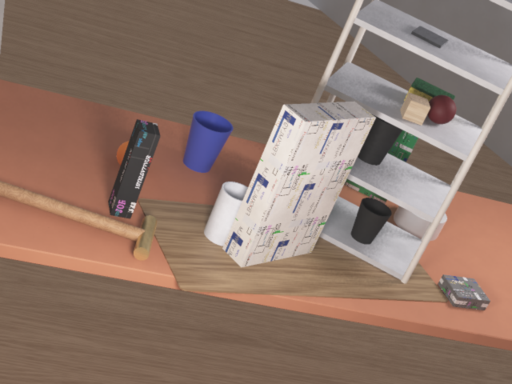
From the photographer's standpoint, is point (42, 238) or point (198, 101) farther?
point (198, 101)

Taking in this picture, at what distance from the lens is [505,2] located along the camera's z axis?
1677 millimetres

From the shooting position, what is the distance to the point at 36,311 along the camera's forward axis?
2877 mm

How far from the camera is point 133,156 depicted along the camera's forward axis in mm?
1690

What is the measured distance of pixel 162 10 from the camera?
5.450 meters

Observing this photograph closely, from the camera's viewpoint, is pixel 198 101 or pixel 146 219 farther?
pixel 198 101

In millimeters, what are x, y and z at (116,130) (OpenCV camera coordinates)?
(-294, -131, 2035)

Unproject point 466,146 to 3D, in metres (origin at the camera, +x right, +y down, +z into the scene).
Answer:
(0.401, -0.088, 1.838)

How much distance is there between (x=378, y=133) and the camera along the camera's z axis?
192.3cm

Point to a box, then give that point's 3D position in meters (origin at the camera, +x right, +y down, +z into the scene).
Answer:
[463, 292], at (0.415, 0.201, 1.931)

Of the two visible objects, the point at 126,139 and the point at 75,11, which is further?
the point at 75,11

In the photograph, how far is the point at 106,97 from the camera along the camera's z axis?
13.987 ft

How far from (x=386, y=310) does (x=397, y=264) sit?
16.4cm

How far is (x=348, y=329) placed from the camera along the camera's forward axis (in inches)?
134.03

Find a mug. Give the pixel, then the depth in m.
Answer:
(225, 212), 1.761 m

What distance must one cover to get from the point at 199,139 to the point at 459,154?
1.715 ft

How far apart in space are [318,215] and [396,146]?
0.402 m

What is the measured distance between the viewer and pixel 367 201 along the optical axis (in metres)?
1.983

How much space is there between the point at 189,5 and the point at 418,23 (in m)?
3.937
